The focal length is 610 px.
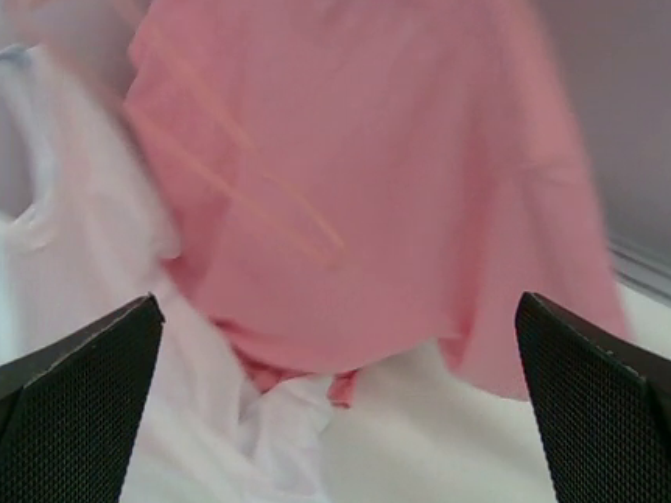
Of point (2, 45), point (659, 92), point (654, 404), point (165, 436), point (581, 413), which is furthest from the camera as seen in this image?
point (659, 92)

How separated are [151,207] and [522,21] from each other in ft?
1.29

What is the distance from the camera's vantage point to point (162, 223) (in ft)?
1.91

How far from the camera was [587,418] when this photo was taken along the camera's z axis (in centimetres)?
11.0

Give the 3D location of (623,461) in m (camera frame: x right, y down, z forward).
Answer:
(0.046, 0.034, 0.097)

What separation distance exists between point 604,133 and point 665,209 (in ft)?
0.38

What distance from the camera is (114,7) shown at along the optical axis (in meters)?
0.63

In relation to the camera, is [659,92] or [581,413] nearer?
[581,413]

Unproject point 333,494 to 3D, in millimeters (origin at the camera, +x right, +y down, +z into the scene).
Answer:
(-1, 222, 561)

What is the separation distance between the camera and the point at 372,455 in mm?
583

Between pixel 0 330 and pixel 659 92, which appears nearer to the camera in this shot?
pixel 0 330

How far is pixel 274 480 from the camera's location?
1.795ft

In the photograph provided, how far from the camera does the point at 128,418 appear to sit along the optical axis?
13.2 centimetres

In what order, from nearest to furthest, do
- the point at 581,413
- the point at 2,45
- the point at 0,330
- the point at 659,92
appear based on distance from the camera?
the point at 581,413 → the point at 0,330 → the point at 2,45 → the point at 659,92

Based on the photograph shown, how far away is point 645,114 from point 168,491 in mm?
609

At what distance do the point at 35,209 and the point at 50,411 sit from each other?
27.9 centimetres

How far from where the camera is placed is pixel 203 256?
617 mm

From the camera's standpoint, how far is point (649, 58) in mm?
617

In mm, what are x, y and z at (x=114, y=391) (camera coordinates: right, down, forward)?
(-45, 28, 124)

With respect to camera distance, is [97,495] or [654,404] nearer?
[654,404]

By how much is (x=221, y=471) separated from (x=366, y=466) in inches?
5.31

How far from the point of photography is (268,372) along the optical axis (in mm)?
622

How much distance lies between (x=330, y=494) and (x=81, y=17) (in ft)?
1.71
